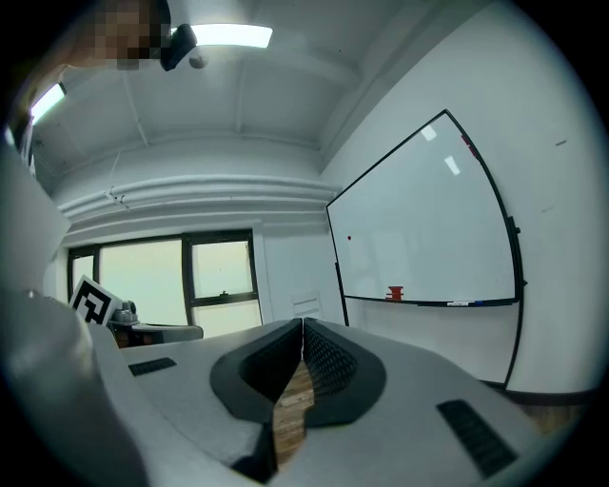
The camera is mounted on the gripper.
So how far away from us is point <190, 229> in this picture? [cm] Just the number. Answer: 150
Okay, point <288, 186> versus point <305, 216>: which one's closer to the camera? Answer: point <288, 186>
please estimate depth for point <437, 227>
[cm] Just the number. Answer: 55
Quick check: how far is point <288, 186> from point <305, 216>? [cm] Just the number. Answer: 59
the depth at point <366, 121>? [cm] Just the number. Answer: 117
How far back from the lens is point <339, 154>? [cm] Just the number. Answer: 167
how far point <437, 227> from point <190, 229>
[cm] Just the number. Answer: 226
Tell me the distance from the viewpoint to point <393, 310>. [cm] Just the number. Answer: 109
